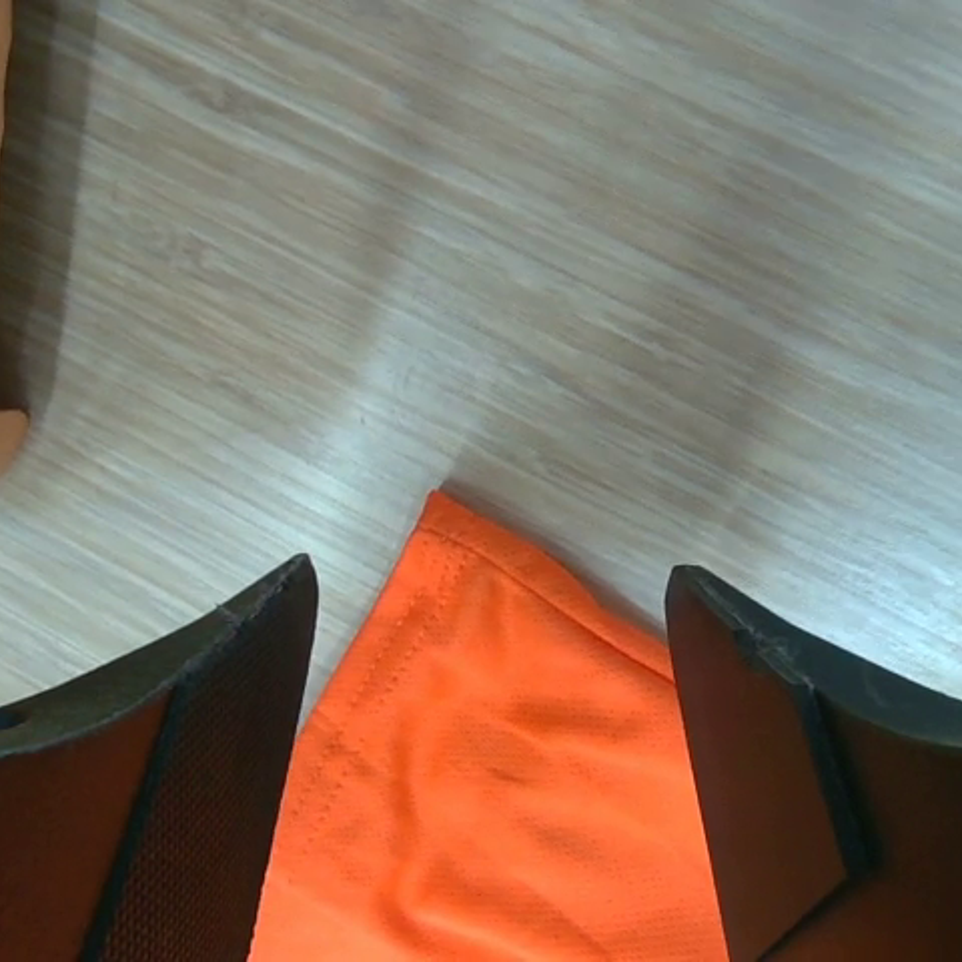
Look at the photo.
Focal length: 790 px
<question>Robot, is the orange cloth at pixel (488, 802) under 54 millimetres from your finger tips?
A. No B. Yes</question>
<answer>A</answer>
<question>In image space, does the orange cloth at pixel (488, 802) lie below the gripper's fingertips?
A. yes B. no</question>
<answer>A</answer>
